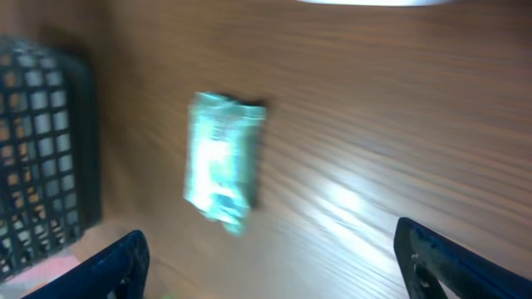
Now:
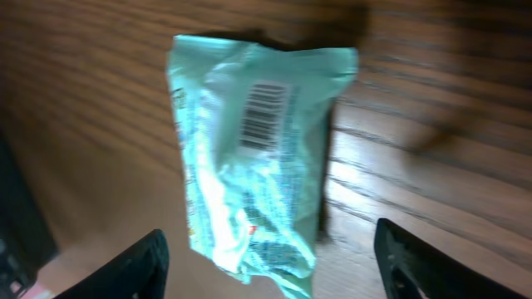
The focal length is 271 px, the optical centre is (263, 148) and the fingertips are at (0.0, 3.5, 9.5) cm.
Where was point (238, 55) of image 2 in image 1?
[221, 104]
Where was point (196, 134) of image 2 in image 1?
[198, 135]
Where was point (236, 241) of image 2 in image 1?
[208, 192]
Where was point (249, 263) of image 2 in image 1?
[213, 207]
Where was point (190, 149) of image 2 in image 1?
[193, 142]
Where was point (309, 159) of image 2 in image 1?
[241, 150]
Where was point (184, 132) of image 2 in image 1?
[194, 134]
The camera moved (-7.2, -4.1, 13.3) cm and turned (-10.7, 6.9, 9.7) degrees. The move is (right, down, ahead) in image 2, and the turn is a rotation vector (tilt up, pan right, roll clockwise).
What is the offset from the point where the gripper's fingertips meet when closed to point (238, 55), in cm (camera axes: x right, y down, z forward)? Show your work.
Match in image 1: (221, 104)
Lens distortion: small
Corrected for the turn = (221, 104) rotated by (10.7, -6.9, -9.7) degrees = (172, 59)
Shift in x = 172 − 238 = -66 px
Pixels from centre = 172 − 263 = -91 px
Depth = (focal length × move right − pixels from centre × move ahead) / shift = (271 × (-7.2) − (-91) × 13.3) / (-66) = (-1951.2 − (-1210.3)) / (-66) = -740.9 / (-66) = 11.2 cm
Right of the camera = (x − centre x) × depth / focal length = (238 − 263) × 11.2 / 271 = -1.0 cm
Down from the camera = (y − centre y) × depth / focal length = (55 − 148) × 11.2 / 271 = -3.8 cm
From the fingertips = (right, down, depth) − fingertips = (-1.0, -3.8, 11.2) − (0.0, 3.5, 9.5) = (-1.0, -7.3, 1.7) cm
Between the fingers? no
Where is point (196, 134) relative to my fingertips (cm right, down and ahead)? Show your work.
Match in image 1: (198, 135)
Lens distortion: small
Corrected for the turn = (198, 135) rotated by (10.7, -6.9, -9.7) degrees = (155, 97)
Shift in x = 155 − 196 = -41 px
Pixels from centre = 155 − 263 = -108 px
Depth = (focal length × move right − pixels from centre × move ahead) / shift = (271 × (-7.2) − (-108) × 13.3) / (-41) = (-1951.2 − (-1436.4)) / (-41) = -514.8 / (-41) = 12.6 cm
Right of the camera = (x − centre x) × depth / focal length = (196 − 263) × 12.6 / 271 = -3.1 cm
Down from the camera = (y − centre y) × depth / focal length = (134 − 148) × 12.6 / 271 = -0.7 cm
From the fingertips = (right, down, depth) − fingertips = (-3.1, -0.7, 12.6) − (0.0, 3.5, 9.5) = (-3.1, -4.2, 3.1) cm
Between the fingers? no
